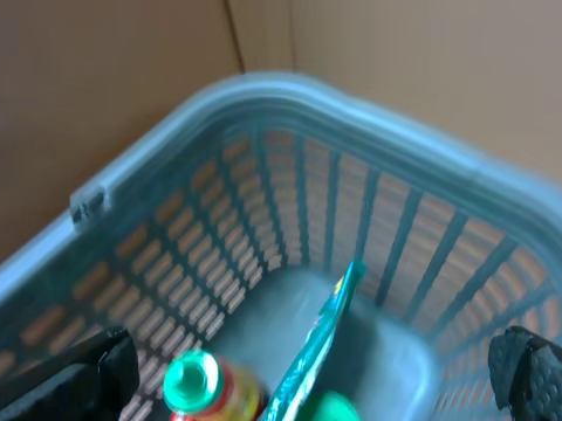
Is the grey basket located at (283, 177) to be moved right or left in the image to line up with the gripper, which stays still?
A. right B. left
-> A.
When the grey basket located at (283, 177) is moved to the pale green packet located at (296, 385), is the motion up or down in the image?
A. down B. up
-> A.
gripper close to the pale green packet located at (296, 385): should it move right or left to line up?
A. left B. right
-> A.
